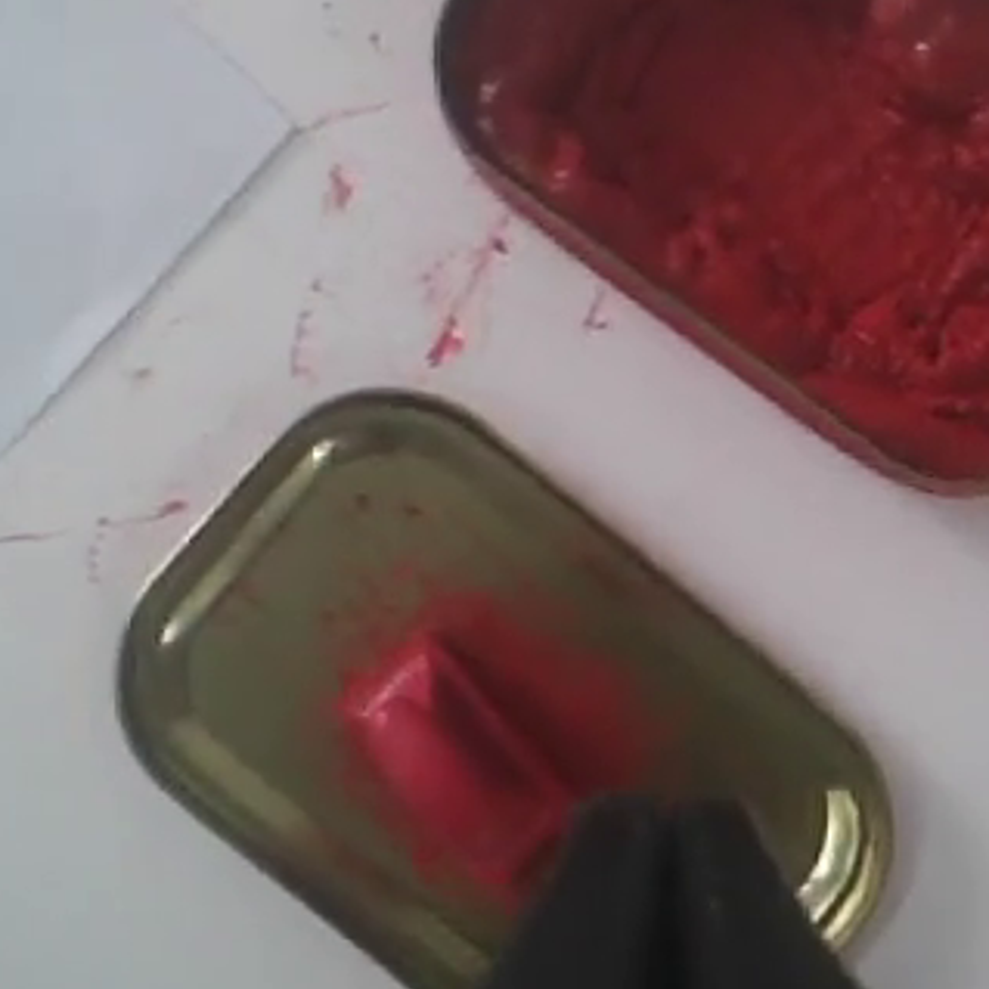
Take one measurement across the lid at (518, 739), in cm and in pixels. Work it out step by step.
Physical span ~ 8.7 cm
Endpoints: (353, 944), (658, 568)
Span in pixels = sqrt((658 - 353)**2 + (944 - 568)**2) = 484 px
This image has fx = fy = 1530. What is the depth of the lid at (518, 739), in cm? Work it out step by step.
Distance from the camera = focal length * physical span / span in pixels = 1530 * 8.7 / 484 = 27.5 cm
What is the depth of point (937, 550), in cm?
28.6
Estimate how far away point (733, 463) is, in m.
0.28
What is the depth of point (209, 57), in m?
0.28
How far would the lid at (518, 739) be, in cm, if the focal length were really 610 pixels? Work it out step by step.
Distance from the camera = focal length * physical span / span in pixels = 610 * 8.7 / 484 = 11.0 cm
